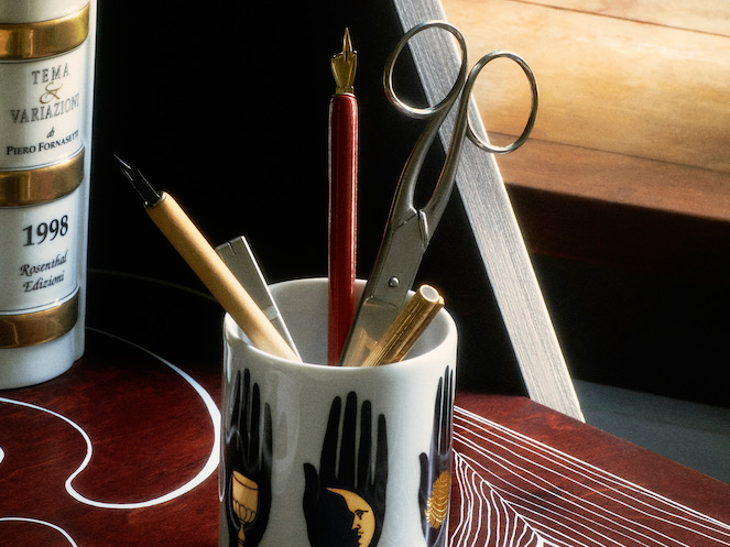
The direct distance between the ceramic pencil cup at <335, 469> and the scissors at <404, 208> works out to 10.1 centimetres.
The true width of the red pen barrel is 0.9 centimetres.
